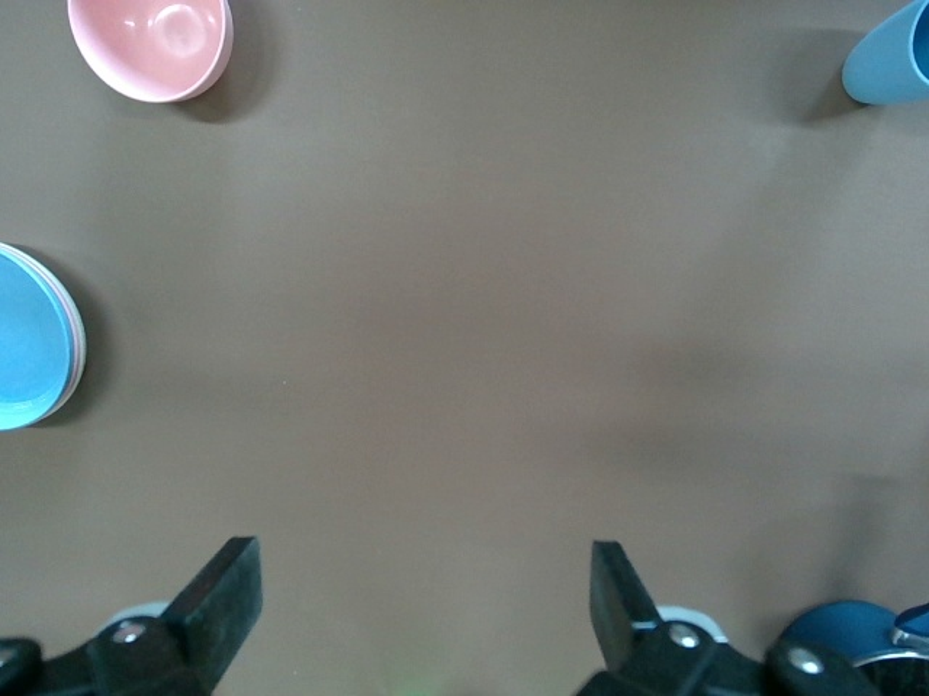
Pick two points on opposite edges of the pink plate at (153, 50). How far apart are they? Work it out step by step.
Physical size ≈ 13.0 cm
Opposite edges: (80, 51), (230, 51)
Size in pixels = 230 − 80 = 150 px
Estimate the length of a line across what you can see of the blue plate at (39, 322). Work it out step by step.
Physical size ≈ 15.7 cm
Opposite edges: (41, 266), (41, 418)
Size in pixels = 418 − 266 = 152 px
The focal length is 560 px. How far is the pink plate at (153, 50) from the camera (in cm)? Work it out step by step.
Depth = focal length × physical size / size in pixels = 560 × 13.0 / 150 = 48.5 cm
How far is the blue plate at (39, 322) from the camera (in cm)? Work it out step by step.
Depth = focal length × physical size / size in pixels = 560 × 15.7 / 152 = 57.8 cm
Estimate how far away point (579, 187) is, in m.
0.532
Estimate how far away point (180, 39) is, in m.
0.510
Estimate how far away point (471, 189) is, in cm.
53.8
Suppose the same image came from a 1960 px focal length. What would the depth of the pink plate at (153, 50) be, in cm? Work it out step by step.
Depth = focal length × physical size / size in pixels = 1960 × 13.0 / 150 = 169.9 cm
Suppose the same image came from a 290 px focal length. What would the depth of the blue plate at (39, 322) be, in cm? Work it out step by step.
Depth = focal length × physical size / size in pixels = 290 × 15.7 / 152 = 30.0 cm
